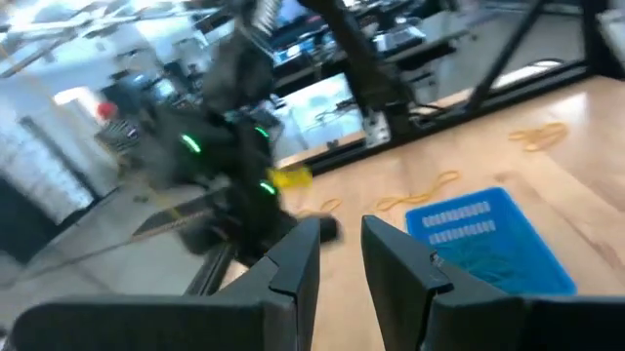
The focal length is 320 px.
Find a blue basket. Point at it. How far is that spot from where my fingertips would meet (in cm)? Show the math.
Where the fingertips would meet: at (344, 233), depth ≈ 11.0 cm
Blue basket: at (480, 233), depth ≈ 37.2 cm
Forward = object depth - fingertip depth = 37.2 - 11.0 = 26.2 cm
Right of the fingertips ≈ 18.6 cm
Down from the fingertips ≈ 4.6 cm
Distance = √(forward² + right² + down²) = √(26.2² + 18.6² + 4.6²) = 32.5 cm
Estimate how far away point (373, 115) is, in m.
0.683
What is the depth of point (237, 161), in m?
0.311
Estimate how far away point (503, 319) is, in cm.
4.1
